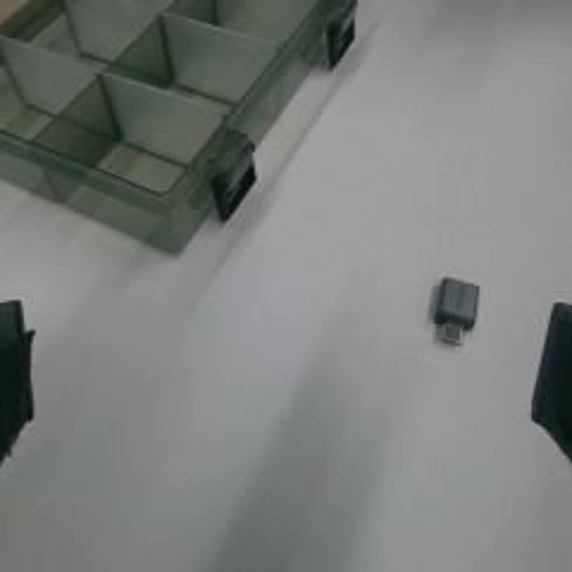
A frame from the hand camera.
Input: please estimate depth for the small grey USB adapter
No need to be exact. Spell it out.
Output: eight inches
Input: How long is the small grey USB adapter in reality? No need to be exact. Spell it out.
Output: one inch
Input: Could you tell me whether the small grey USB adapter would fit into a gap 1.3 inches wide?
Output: yes
